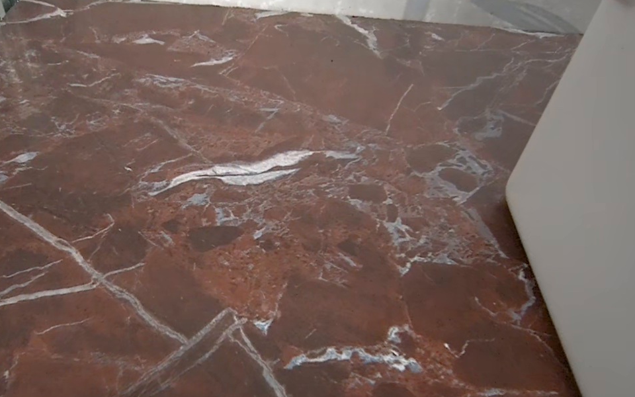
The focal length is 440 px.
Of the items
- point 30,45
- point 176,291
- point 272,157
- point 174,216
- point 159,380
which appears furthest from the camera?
point 30,45

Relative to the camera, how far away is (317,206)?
24.6 centimetres

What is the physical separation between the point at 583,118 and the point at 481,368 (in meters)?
0.101

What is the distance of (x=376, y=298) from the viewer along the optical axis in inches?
8.49

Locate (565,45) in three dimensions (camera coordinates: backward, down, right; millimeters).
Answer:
(-407, -108, 180)

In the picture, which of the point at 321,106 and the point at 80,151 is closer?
the point at 80,151

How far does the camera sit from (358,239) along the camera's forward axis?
237 millimetres

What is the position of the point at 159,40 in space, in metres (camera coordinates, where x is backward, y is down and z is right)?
(-0.332, -0.115, -0.123)

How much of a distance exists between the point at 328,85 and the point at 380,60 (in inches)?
2.06

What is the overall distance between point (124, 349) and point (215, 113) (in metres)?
0.159

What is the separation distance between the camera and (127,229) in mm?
211

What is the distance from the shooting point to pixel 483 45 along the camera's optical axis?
388 mm

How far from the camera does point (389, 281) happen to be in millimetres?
223

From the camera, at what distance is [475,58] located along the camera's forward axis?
374 millimetres

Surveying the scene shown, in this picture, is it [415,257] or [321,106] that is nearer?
[415,257]

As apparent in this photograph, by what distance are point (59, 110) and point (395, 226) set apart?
0.706 ft

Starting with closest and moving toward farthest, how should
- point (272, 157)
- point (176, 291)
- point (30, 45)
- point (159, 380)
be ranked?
point (159, 380)
point (176, 291)
point (272, 157)
point (30, 45)

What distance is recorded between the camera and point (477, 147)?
0.302m

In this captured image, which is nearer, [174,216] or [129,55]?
[174,216]

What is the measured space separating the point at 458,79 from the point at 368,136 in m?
0.097

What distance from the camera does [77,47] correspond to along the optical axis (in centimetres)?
30.9

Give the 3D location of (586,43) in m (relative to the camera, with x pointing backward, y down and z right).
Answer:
(-0.212, -0.057, 0.101)

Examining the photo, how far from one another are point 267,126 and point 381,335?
0.141 metres
